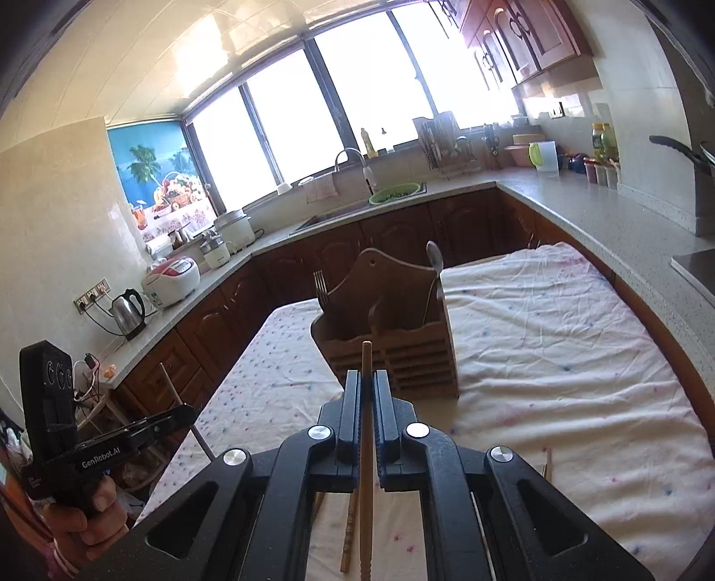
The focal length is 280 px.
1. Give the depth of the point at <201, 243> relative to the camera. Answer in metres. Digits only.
1.74
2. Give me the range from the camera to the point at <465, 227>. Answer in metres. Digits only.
1.23
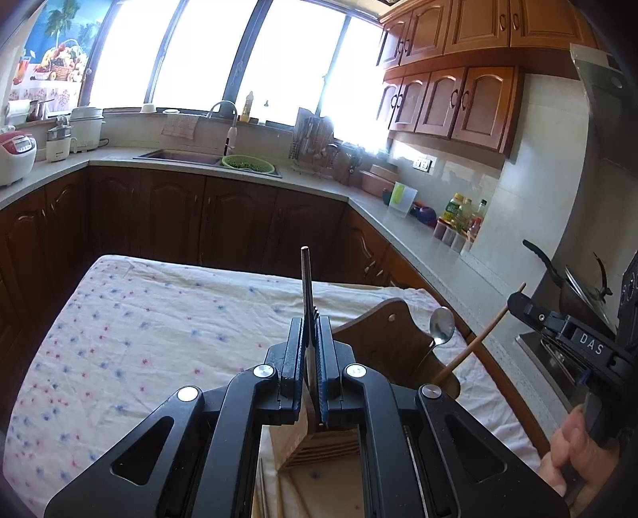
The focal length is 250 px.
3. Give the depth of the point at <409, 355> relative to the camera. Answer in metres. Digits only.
0.20
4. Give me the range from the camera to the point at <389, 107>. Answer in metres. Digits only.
1.35
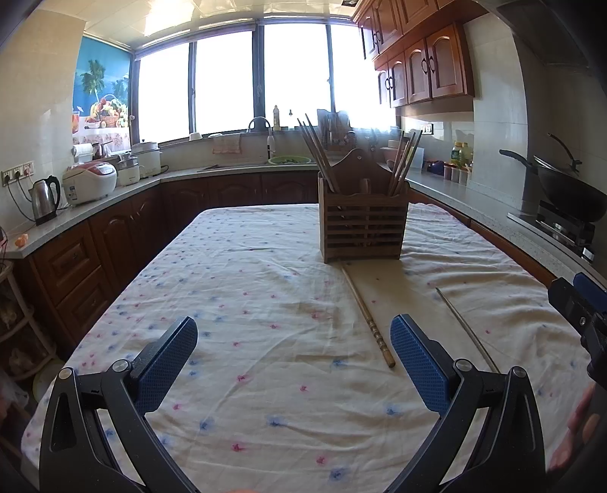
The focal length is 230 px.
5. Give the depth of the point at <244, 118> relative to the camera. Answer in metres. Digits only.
1.86
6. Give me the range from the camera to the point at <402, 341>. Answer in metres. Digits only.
0.09
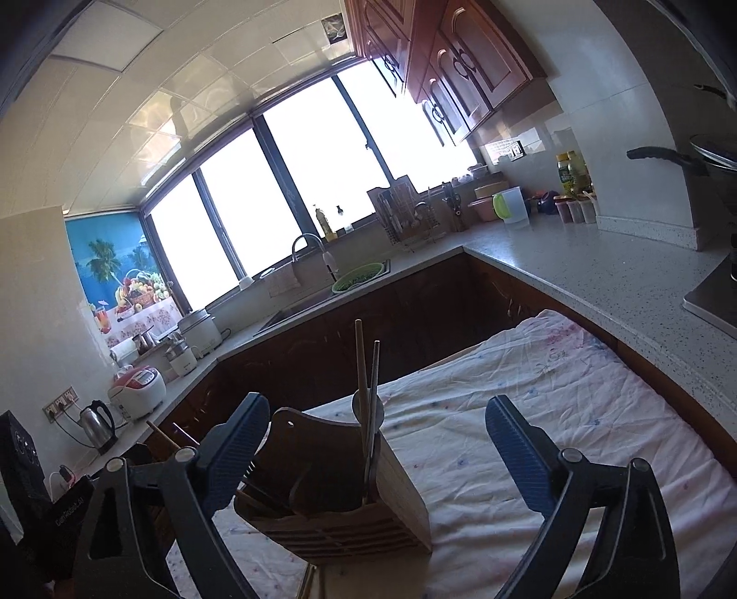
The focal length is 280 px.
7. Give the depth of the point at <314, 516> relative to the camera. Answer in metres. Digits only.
0.18
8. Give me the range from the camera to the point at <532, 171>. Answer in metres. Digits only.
1.14
